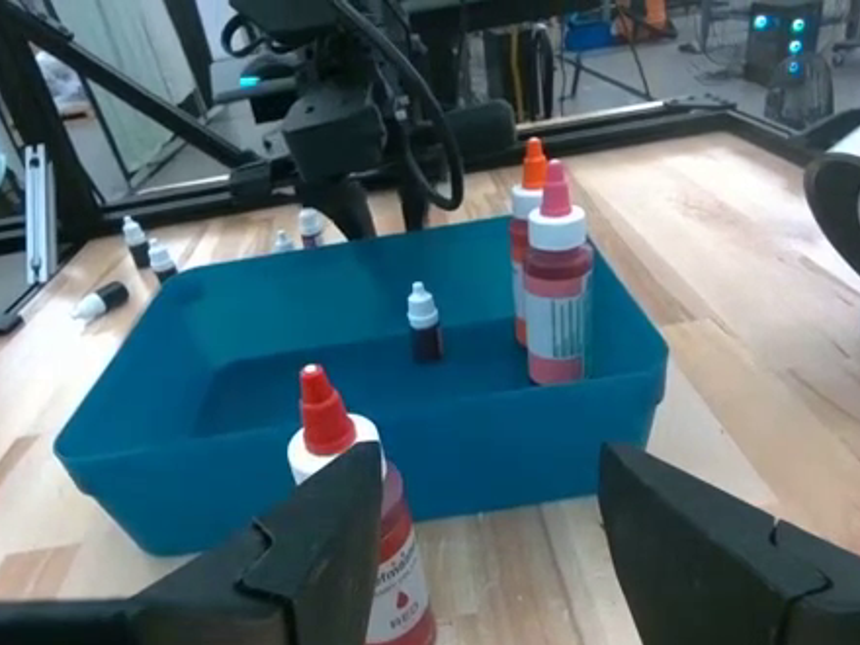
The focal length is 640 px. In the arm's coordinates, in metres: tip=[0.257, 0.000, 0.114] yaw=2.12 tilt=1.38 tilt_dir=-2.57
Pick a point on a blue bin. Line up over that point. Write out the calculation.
Blue bin: pixel (169, 446)
Spot straight below the gripper: below the image
Error right in the image ≈ -0.117 m
Error up in the image ≈ 0.106 m
Image right, in the arm's axes = (cos(yaw), sin(yaw)) = (cos(2.12), sin(2.12)) = (-0.522, 0.853)
Image up, in the arm's axes = (-sin(yaw), cos(yaw)) = (-0.853, -0.522)
Move = error right × image right + error up × image up = -0.117 × (-0.522, 0.853) + 0.106 × (-0.853, -0.522) = (-0.029, -0.155) m
Goal = tip + move = (0.257, 0.000) + (-0.029, -0.155) = (0.228, -0.155) m
Length of the move = √((-0.029)² + (-0.155)²) = 0.158 m
Lined up to begin with (within 0.02 m)? 0.158 ≥ 0.02, so no
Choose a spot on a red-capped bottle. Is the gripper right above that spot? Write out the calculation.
Red-capped bottle: pixel (399, 642)
Spot straight below the gripper: below the image
Error right in the image ≈ -0.032 m
Error up in the image ≈ 0.049 m
Image right, in the arm's axes = (cos(yaw), sin(yaw)) = (cos(2.12), sin(2.12)) = (-0.522, 0.853)
Image up, in the arm's axes = (-sin(yaw), cos(yaw)) = (-0.853, -0.522)
Move = error right × image right + error up × image up = -0.032 × (-0.522, 0.853) + 0.049 × (-0.853, -0.522) = (-0.025, -0.053) m
Goal = tip + move = (0.257, 0.000) + (-0.025, -0.053) = (0.232, -0.053) m
Length of the move = √((-0.025)² + (-0.053)²) = 0.059 m
Lined up (within 0.02 m)? 0.059 ≥ 0.02, so no
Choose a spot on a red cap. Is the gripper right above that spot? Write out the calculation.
Red cap: pixel (325, 421)
Spot straight below the gripper: below the image
Error right in the image ≈ -0.040 m
Error up in the image ≈ 0.052 m
Image right, in the arm's axes = (cos(yaw), sin(yaw)) = (cos(2.12), sin(2.12)) = (-0.522, 0.853)
Image up, in the arm's axes = (-sin(yaw), cos(yaw)) = (-0.853, -0.522)
Move = error right × image right + error up × image up = -0.040 × (-0.522, 0.853) + 0.052 × (-0.853, -0.522) = (-0.023, -0.061) m
Goal = tip + move = (0.257, 0.000) + (-0.023, -0.061) = (0.234, -0.061) m
Length of the move = √((-0.023)² + (-0.061)²) = 0.065 m
Lined up (within 0.02 m)? 0.065 ≥ 0.02, so no
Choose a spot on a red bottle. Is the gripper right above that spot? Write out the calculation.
Red bottle: pixel (556, 262)
Spot straight below the gripper: below the image
Error right in the image ≈ 0.047 m
Error up in the image ≈ 0.201 m
Image right, in the arm's axes = (cos(yaw), sin(yaw)) = (cos(2.12), sin(2.12)) = (-0.522, 0.853)
Image up, in the arm's axes = (-sin(yaw), cos(yaw)) = (-0.853, -0.522)
Move = error right × image right + error up × image up = 0.047 × (-0.522, 0.853) + 0.201 × (-0.853, -0.522) = (-0.196, -0.065) m
Goal = tip + move = (0.257, 0.000) + (-0.196, -0.065) = (0.061, -0.065) m
Length of the move = √((-0.196)² + (-0.065)²) = 0.206 m
Lined up (within 0.02 m)? 0.206 ≥ 0.02, so no
